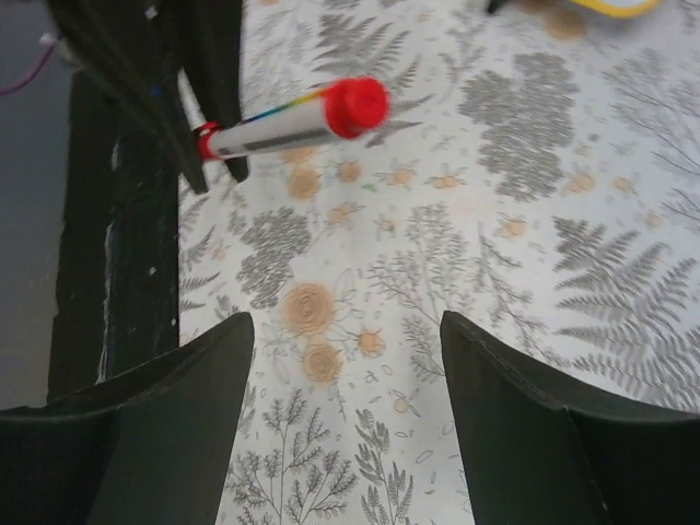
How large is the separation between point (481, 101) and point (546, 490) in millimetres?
330

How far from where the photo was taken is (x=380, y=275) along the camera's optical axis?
12.65 inches

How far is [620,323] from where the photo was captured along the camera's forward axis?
0.911 ft

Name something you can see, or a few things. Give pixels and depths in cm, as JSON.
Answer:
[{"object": "red-capped marker", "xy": [287, 126], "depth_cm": 9.1}]

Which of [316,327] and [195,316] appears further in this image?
[195,316]

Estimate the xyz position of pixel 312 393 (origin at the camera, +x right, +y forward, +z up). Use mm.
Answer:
(-27, 308, -90)

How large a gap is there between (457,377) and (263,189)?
275 millimetres

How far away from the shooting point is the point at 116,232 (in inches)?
15.19

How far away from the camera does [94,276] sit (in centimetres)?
37.7

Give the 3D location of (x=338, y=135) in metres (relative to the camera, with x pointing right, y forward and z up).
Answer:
(-0.002, 0.078, 0.024)

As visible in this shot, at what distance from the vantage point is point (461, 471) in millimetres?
273

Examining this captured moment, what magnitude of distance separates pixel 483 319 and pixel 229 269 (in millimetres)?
201

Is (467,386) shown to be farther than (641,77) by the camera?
No

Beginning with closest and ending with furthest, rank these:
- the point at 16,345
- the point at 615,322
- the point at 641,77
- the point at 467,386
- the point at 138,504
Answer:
the point at 138,504, the point at 467,386, the point at 615,322, the point at 641,77, the point at 16,345

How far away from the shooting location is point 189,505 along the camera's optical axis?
0.093 m

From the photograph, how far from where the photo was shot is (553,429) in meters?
0.068

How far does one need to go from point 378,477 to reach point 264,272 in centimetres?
17.1

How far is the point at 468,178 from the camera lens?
1.075 feet
